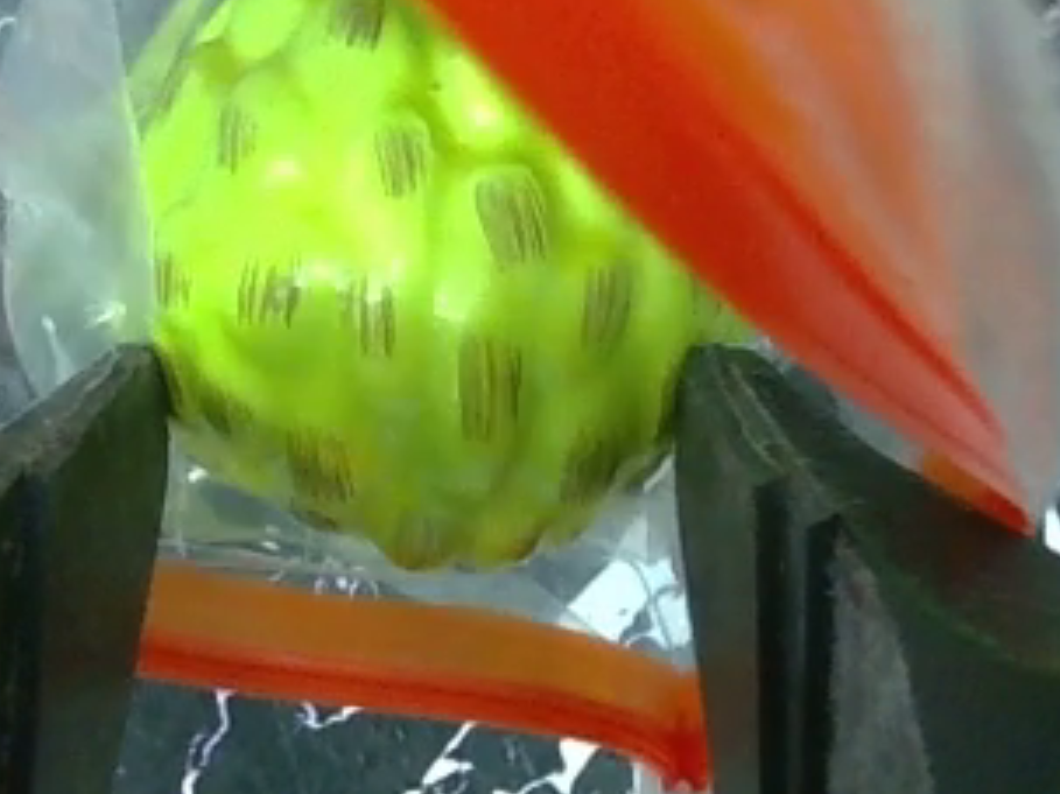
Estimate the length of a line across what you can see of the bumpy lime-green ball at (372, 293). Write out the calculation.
Real size ≈ 5.9 cm
Opposite edges: (166, 88), (592, 513)
Apparent size = √((592 − 166)² + (513 − 88)²) = 602 px
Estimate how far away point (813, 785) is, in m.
0.086
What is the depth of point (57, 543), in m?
0.102
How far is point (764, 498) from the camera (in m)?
0.100
